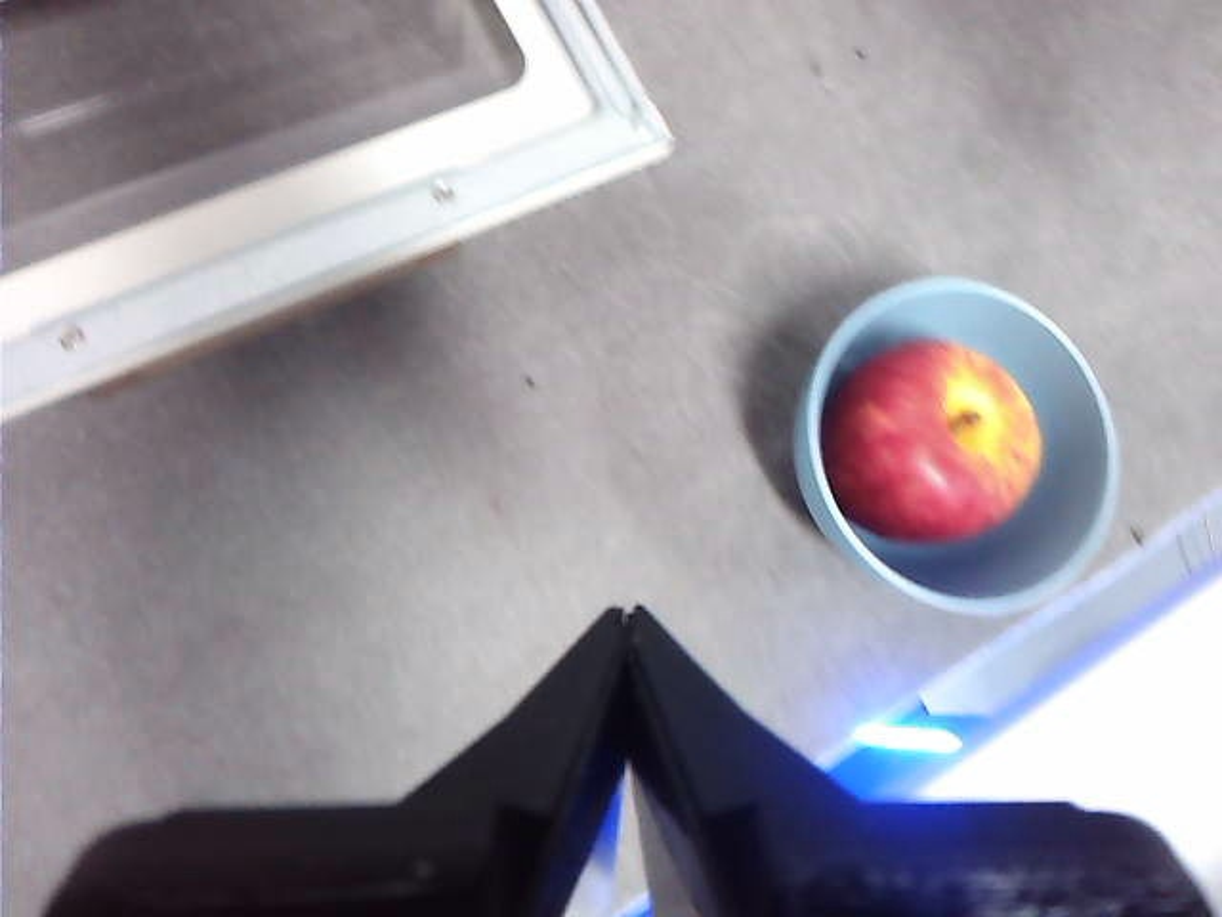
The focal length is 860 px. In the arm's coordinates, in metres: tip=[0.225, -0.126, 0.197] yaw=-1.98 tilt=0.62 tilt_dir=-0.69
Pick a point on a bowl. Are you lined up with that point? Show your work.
Bowl: at (1072, 495)
Spot straight below the gripper: (524, 653)
Gap right in the picture ≈ 0.197 m
Gap up in the picture ≈ 0.056 m
Picture right, in the arm's axes = (cos(yaw), sin(yaw)) = (cos(-1.98), sin(-1.98)) = (-0.398, -0.917)
Picture up, in the arm's axes = (-sin(yaw), cos(yaw)) = (0.917, -0.398)
Move = gap right × picture right + gap up × picture up = 0.197 × (-0.398, -0.917) + 0.056 × (0.917, -0.398) = (-0.027, -0.203) m
Target = tip + move = (0.225, -0.126) + (-0.027, -0.203) = (0.198, -0.329) m
Length of the move = √((-0.027)² + (-0.203)²) = 0.205 m
Lined up (within 0.02 m)? 0.205 ≥ 0.02, so no
